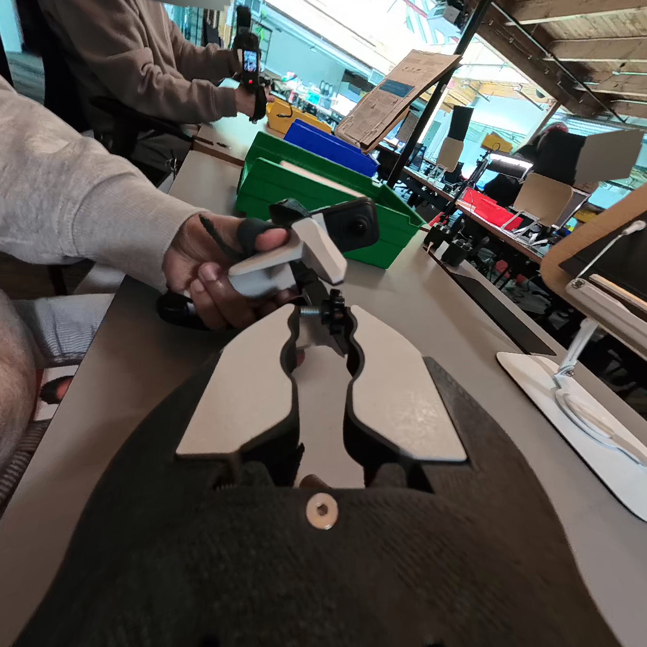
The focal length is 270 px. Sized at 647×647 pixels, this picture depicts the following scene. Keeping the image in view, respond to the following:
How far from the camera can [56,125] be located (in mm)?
212

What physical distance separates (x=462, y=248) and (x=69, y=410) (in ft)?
2.431

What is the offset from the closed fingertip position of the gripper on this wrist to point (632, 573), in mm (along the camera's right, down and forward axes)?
(252, 210, 75)

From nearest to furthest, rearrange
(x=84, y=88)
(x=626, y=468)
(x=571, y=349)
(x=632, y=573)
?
(x=632, y=573) < (x=626, y=468) < (x=571, y=349) < (x=84, y=88)

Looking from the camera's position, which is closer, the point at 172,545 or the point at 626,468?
the point at 172,545

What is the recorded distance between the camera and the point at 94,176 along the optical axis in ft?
0.666

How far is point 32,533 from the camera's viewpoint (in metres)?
0.121

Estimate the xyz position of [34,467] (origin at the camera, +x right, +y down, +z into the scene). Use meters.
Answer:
(-0.145, 0.073, 0.136)

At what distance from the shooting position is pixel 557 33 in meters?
4.898

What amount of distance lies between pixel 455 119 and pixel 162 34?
240.4 centimetres

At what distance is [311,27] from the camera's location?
15.652 feet

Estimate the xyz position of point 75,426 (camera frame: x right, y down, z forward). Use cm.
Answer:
(-14.2, 5.9, 15.5)

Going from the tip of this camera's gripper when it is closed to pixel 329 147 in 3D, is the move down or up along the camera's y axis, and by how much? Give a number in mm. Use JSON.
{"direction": "up", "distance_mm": 499}

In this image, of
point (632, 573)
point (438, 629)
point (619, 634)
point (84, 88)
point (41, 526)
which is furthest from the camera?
point (84, 88)

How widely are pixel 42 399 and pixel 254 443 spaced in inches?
9.62

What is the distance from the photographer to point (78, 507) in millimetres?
132

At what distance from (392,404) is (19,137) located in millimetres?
301

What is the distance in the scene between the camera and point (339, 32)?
4813 millimetres

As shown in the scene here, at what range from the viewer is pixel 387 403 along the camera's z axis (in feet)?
0.256

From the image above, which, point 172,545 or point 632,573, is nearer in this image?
point 172,545

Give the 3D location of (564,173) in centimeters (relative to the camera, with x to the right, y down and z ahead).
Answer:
(137.2, -85.3, 154.7)

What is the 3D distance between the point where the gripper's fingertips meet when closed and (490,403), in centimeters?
28.6

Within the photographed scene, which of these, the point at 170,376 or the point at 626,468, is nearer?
the point at 170,376

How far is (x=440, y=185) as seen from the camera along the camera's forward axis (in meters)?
2.606

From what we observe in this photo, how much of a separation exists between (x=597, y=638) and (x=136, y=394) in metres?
0.217

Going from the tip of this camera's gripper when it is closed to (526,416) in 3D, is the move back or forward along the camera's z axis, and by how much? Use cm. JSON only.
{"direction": "forward", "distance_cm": 18.5}

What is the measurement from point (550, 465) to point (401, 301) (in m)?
0.264
